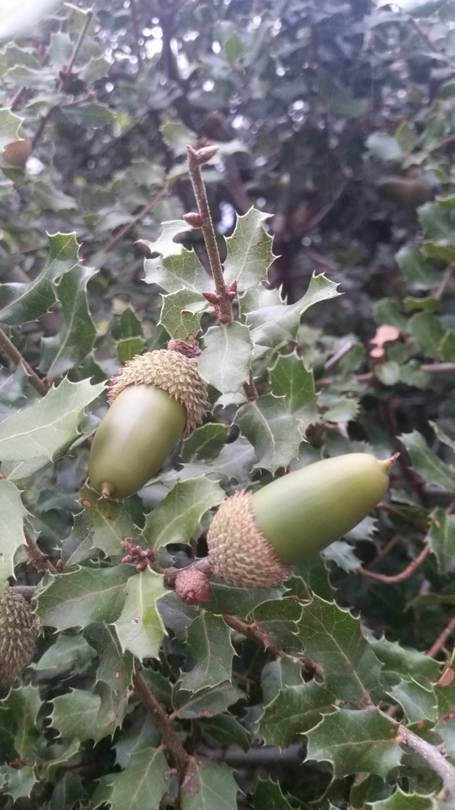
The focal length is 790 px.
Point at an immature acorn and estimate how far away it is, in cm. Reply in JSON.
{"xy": [293, 517], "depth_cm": 14.6}
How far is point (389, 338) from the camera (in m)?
0.288
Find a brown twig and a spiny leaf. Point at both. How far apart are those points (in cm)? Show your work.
Brown twig: pixel (209, 231), depth: about 15.6 cm
Spiny leaf: pixel (72, 328), depth: about 20.0 cm
Gap in the image plane: about 3.9 cm
Depth gap = 20.0 - 15.6 = 4.4 cm
Total distance = sqrt(gap in the image plane^2 + depth gap^2) = sqrt(3.9^2 + 4.4^2) = 5.9 cm
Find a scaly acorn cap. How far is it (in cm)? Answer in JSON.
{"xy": [242, 547], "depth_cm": 14.6}
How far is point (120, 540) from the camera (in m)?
0.159
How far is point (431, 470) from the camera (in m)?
0.247
